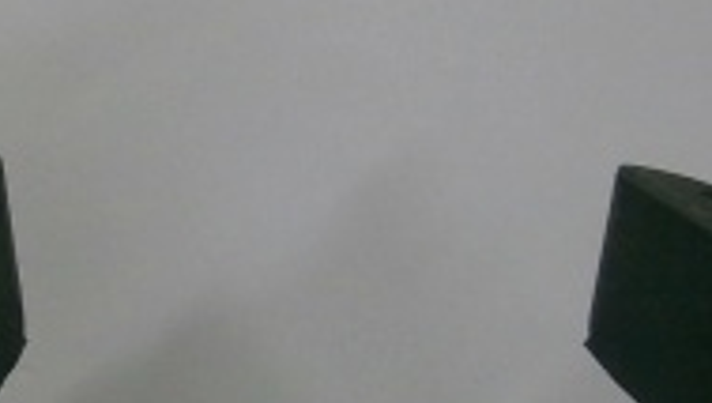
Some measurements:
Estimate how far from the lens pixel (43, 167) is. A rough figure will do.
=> 15cm
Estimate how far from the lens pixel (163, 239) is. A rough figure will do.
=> 14cm
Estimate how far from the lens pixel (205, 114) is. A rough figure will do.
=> 16cm
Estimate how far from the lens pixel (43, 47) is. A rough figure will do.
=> 16cm
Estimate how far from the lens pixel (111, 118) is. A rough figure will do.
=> 15cm
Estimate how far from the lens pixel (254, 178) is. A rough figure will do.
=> 16cm
